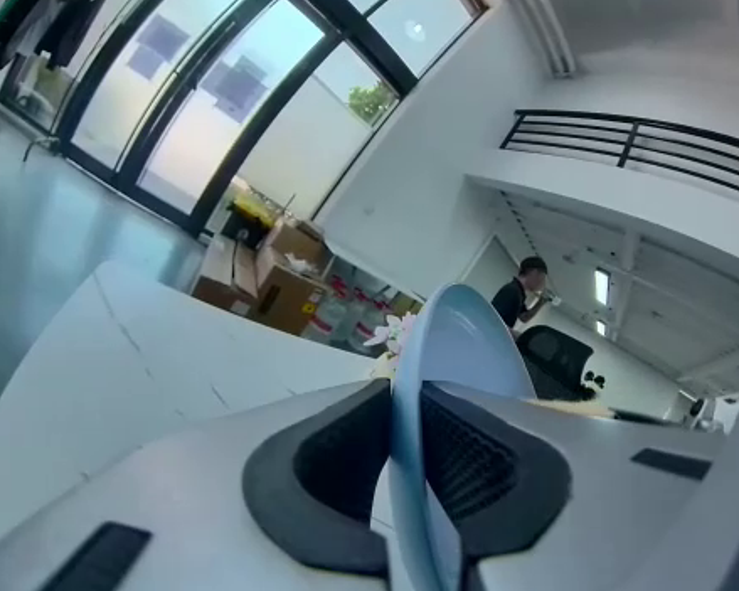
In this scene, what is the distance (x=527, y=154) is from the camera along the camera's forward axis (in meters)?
2.169

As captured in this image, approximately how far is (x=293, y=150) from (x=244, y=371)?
241.0 cm

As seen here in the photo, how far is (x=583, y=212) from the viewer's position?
194.8 cm

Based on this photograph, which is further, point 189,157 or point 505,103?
point 505,103

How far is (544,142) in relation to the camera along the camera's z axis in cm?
224.6

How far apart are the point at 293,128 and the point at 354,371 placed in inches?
94.33

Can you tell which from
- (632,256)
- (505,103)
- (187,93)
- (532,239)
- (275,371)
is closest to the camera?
(275,371)

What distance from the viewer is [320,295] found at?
193.6 cm

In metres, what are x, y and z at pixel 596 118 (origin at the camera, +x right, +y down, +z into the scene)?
(2.540, -1.918, 1.742)

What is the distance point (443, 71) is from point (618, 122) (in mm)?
2058

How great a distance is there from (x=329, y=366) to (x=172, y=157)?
2.447 m

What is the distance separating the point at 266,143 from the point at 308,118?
1.559 feet

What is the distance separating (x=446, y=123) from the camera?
2.347 m

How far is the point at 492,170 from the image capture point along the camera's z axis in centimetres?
248.0

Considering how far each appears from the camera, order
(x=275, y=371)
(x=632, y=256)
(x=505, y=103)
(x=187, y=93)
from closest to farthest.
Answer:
(x=275, y=371) < (x=187, y=93) < (x=632, y=256) < (x=505, y=103)

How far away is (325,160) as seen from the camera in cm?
234.0

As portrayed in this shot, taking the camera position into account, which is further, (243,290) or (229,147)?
(229,147)

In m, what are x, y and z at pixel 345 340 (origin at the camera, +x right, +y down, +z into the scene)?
(-0.230, 0.444, 2.495)

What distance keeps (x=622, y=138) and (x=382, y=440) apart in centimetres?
334.7

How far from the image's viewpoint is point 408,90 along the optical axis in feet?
7.176

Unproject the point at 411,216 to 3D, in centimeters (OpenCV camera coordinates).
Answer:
(47.4, -90.1, 276.1)

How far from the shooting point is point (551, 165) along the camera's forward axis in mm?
1933

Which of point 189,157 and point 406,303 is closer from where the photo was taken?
point 189,157
